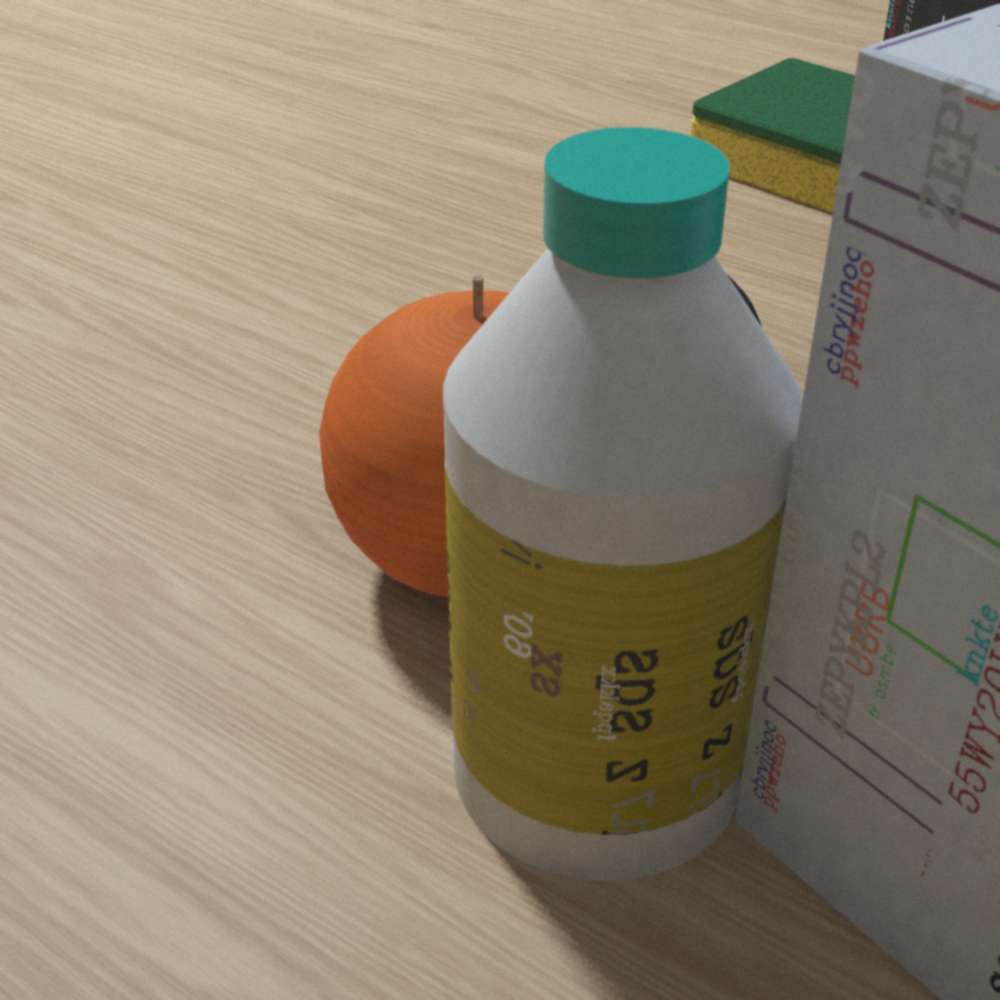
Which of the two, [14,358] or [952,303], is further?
[14,358]

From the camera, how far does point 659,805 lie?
271mm

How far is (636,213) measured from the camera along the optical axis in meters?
0.21

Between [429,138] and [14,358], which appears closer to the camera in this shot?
[14,358]

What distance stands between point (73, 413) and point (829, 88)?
0.34 metres

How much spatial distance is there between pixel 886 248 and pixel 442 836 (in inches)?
6.21

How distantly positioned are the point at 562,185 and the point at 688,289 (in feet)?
0.09

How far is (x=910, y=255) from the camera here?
200 mm

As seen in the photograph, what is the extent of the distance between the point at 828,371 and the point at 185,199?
1.244 feet

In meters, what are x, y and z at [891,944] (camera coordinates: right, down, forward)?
(0.076, 0.087, 0.267)

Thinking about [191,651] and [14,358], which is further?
[14,358]

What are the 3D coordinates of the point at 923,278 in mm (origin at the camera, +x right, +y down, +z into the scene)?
(62, -32, 199)

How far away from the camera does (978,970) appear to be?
0.25 metres

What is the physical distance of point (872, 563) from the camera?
0.757 feet

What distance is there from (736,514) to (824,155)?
1.081 feet

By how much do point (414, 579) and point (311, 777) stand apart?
0.05 metres

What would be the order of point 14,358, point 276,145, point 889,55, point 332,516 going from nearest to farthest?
1. point 889,55
2. point 332,516
3. point 14,358
4. point 276,145

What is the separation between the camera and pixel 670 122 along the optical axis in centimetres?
60.5

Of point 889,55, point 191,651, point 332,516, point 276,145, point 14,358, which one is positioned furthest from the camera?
point 276,145

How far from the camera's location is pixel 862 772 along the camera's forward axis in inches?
9.99

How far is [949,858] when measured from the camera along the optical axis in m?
0.24

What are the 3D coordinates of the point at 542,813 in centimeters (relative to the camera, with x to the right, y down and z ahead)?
(0.9, 6.3, 27.5)

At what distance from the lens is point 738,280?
48.9cm
